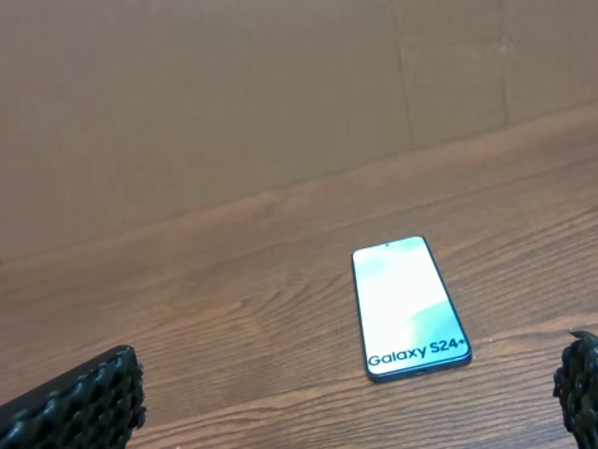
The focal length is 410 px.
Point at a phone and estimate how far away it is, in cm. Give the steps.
Location: (415, 339)
Edge pixels: (360, 317), (449, 298)
Span in the image = sqrt((449 - 360)**2 + (317 - 298)**2) = 91 px
Actual span ~ 7.4 cm
Depth = focal length * actual span / span in the image = 410 * 7.4 / 91 = 33.3 cm
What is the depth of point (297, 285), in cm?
41.0
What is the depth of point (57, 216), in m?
0.620
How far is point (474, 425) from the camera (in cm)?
24.9
